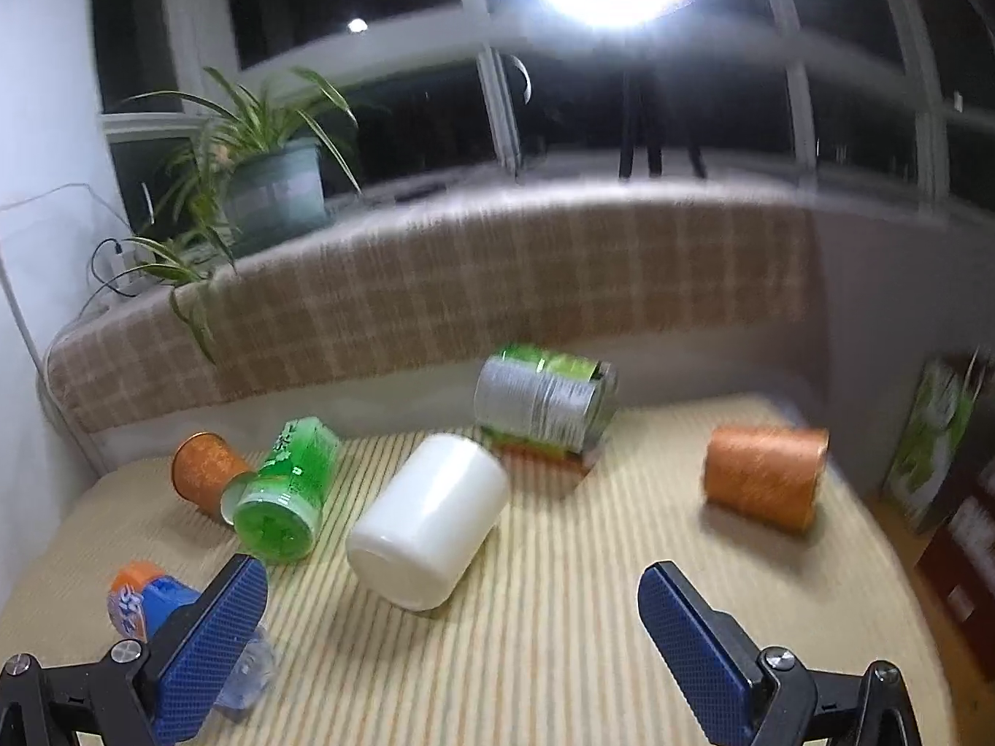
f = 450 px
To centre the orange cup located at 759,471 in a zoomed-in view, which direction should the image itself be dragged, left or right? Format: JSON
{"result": "left"}
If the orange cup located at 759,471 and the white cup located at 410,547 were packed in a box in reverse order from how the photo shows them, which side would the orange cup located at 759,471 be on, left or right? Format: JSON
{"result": "left"}
